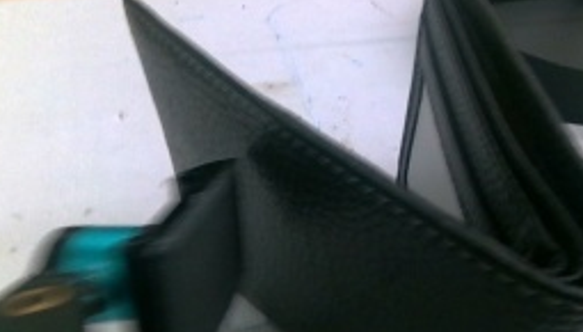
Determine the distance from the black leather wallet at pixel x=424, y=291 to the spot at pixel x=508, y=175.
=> Around 27 millimetres.
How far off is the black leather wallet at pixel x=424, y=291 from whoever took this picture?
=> The depth is 73 millimetres.
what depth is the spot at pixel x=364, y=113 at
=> The spot at pixel x=364, y=113 sits about 243 millimetres away.
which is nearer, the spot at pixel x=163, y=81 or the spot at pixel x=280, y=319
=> The spot at pixel x=163, y=81 is the nearer one.
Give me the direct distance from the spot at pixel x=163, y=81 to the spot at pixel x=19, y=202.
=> Somewhere around 135 millimetres.
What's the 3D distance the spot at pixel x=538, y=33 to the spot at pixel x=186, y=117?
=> They're about 268 millimetres apart.
